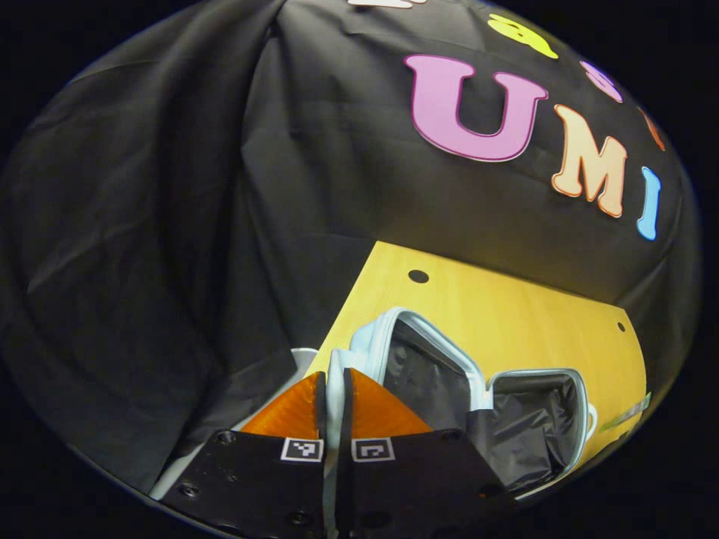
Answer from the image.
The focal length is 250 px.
Question: Which is closer: the surface at (x=272, y=313), the surface at (x=182, y=294)? Use a full sentence.
Answer: Comparing the surface at (x=272, y=313) and the surface at (x=182, y=294), the smaller distance from the camera belongs to the surface at (x=182, y=294).

Question: In the actual world, the surface at (x=223, y=264) is how far from the surface at (x=214, y=308)? Use a full sentence.
Answer: The distance separating the surface at (x=223, y=264) and the surface at (x=214, y=308) is roughly 0.127 m.

Question: How much larger is the depth of the surface at (x=214, y=308) than that of the surface at (x=207, y=220)? Use a full sentence.
Answer: Compared with the surface at (x=207, y=220), the surface at (x=214, y=308) is farther from the lens by 0.076 m.

Question: How much farther from the camera is the surface at (x=278, y=331) than the surface at (x=237, y=134)? Use a full sentence.
Answer: How much farther the surface at (x=278, y=331) is than the surface at (x=237, y=134) from the camera: 0.317 m.

